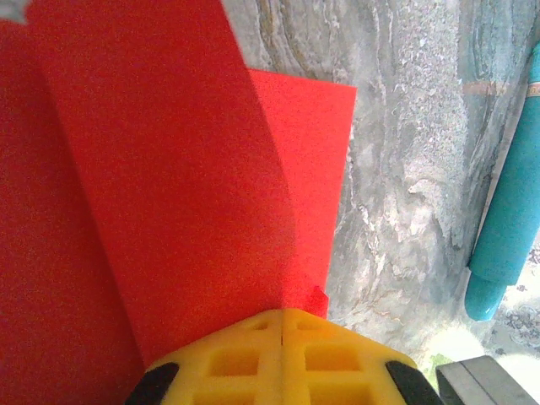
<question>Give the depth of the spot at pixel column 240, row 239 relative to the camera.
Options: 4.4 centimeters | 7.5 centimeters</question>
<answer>7.5 centimeters</answer>
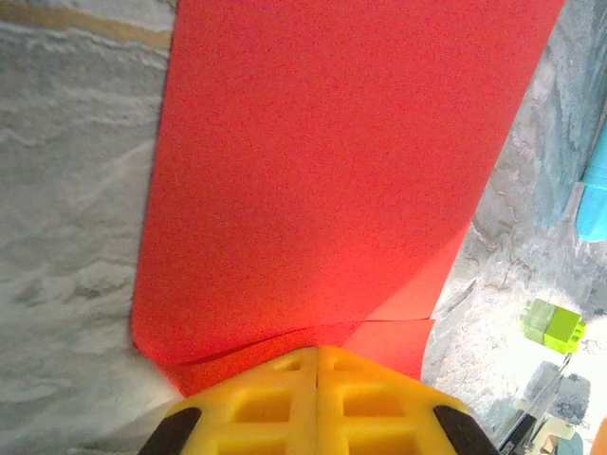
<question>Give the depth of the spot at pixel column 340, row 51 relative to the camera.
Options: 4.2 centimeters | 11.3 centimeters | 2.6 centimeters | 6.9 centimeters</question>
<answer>6.9 centimeters</answer>
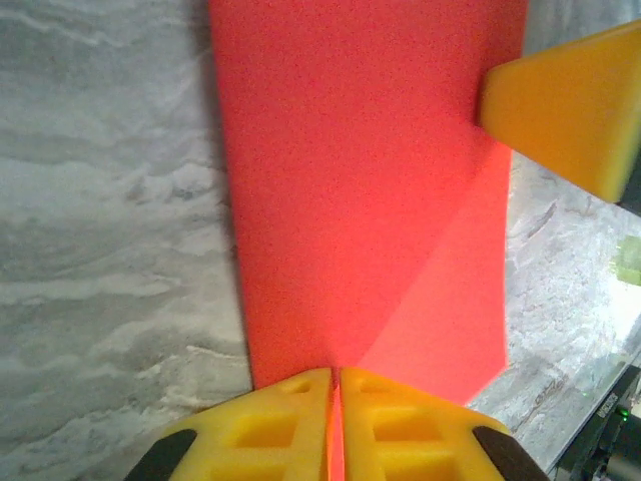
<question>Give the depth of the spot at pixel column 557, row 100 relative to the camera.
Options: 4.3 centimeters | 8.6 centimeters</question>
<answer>8.6 centimeters</answer>
